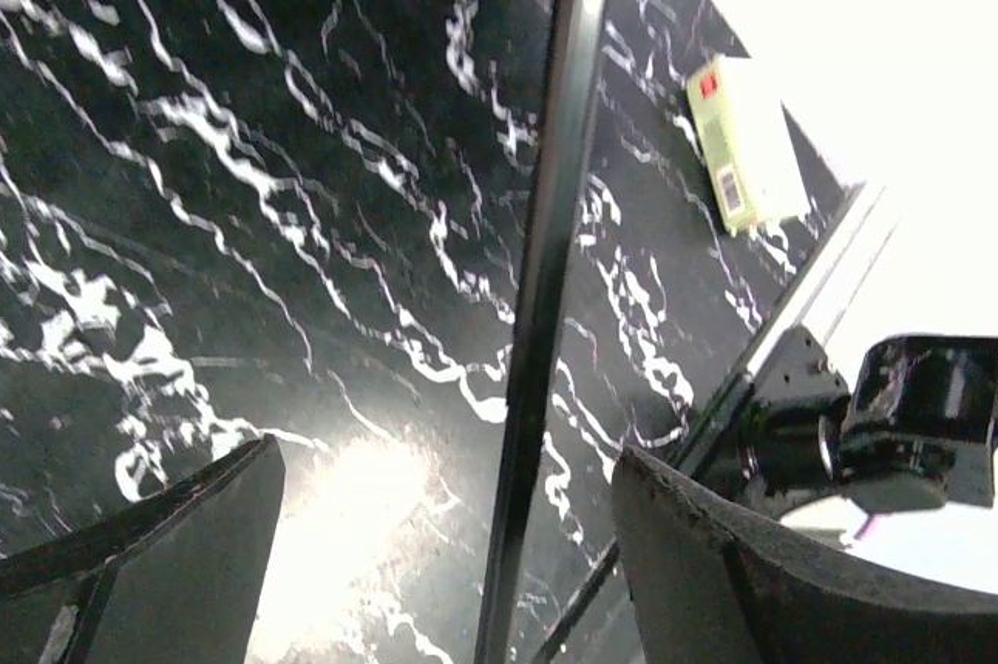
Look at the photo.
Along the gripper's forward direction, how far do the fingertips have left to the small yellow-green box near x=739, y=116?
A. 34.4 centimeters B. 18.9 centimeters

A

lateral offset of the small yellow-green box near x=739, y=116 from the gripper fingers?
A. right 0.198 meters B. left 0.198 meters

A

